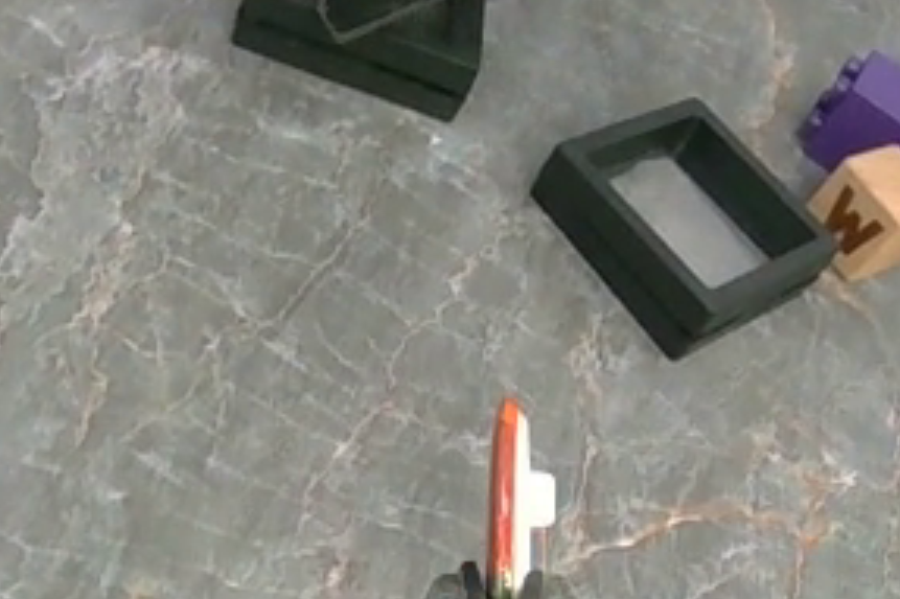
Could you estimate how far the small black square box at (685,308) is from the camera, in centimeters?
38.2 cm
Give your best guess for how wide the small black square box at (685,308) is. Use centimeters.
7.3 cm
